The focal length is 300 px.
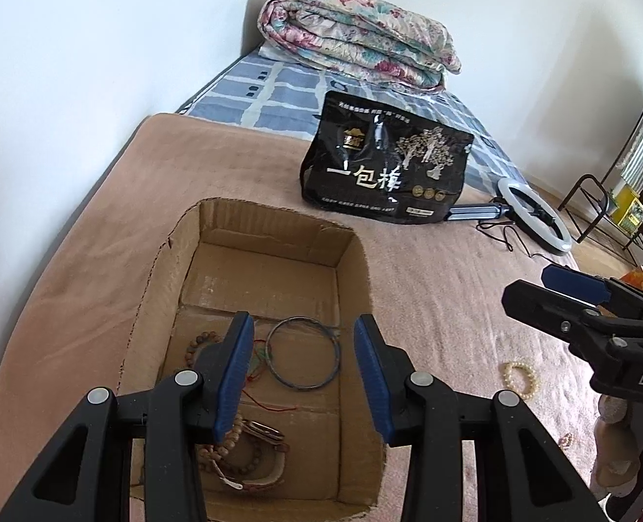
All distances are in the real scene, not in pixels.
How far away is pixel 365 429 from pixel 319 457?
0.049 metres

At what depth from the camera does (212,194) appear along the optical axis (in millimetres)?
362

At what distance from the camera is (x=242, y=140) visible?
0.449m

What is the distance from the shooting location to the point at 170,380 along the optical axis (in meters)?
0.077

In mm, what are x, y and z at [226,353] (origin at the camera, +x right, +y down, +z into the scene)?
(-31, 31, 94)

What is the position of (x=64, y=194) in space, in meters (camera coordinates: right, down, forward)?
(-0.307, -0.076, 0.259)

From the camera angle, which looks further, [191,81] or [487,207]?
[191,81]

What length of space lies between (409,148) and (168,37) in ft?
1.496

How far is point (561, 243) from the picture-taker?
521mm

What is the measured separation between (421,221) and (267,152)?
0.863 ft

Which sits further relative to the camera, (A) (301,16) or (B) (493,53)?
(B) (493,53)

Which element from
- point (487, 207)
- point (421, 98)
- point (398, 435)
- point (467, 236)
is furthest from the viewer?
point (421, 98)

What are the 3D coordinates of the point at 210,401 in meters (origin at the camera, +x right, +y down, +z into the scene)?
(-0.030, 0.039, 0.073)

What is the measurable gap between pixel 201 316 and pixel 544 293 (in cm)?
25.8

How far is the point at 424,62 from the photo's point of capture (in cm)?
86.2

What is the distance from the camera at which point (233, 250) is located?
0.310 metres

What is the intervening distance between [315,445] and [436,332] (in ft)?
0.616

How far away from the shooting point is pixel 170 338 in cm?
23.6

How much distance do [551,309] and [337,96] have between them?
1.042 feet

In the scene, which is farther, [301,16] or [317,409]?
[301,16]

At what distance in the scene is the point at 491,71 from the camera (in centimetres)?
123.0

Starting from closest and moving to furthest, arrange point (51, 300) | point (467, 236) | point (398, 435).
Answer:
point (398, 435)
point (51, 300)
point (467, 236)

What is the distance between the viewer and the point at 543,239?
1.714ft
